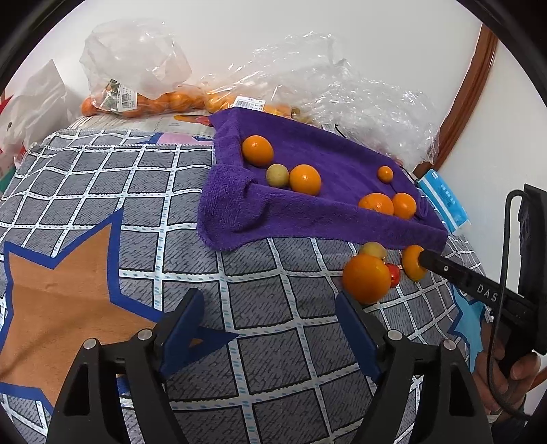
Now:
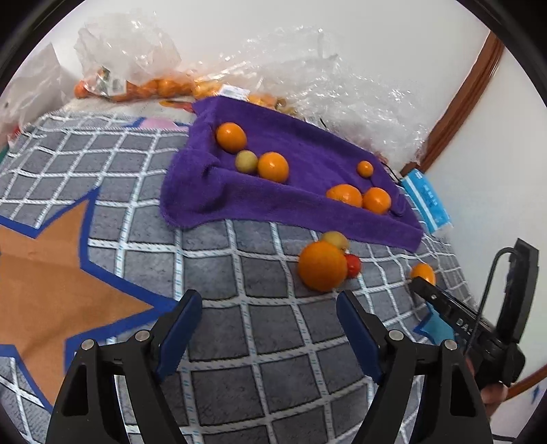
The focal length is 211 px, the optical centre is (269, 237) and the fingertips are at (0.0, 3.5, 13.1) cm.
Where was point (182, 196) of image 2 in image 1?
[221, 216]
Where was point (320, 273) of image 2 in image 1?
[365, 286]
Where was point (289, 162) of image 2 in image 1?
[319, 173]
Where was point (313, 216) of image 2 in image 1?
[350, 227]
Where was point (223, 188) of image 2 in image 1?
[263, 205]
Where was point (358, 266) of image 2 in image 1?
[398, 275]
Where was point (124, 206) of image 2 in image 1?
[154, 230]
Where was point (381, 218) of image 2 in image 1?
[410, 223]
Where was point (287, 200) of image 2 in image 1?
[324, 213]
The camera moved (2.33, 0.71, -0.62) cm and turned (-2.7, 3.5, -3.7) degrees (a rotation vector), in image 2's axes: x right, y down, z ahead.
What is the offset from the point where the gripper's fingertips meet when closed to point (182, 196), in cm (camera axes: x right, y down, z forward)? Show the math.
Match in image 1: (221, 216)
Lens distortion: too large to triangulate
Estimated depth ≈ 13.5 cm
Right of the camera ≈ -6.0 cm
Down from the camera ≈ -2.9 cm
From the fingertips = (right, down, depth) - fingertips = (-6.0, -2.9, 13.5) - (0.0, 3.5, 13.1) = (-6.0, -6.4, 0.4) cm
Between the fingers? no
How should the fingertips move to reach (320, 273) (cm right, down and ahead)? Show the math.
Match in image 1: (365, 286)
Lens distortion: too large to triangulate
Estimated depth ≈ 14.9 cm
Right of the camera = (x - centre x) * depth / focal length = (320 - 269) * 14.9 / 211 = 3.6 cm
Down from the camera = (y - centre y) * depth / focal length = (273 - 237) * 14.9 / 211 = 2.5 cm
From the fingertips = (right, down, depth) - fingertips = (3.6, 2.5, 14.9) - (0.0, 3.5, 13.1) = (3.6, -1.0, 1.8) cm
Between the fingers? no
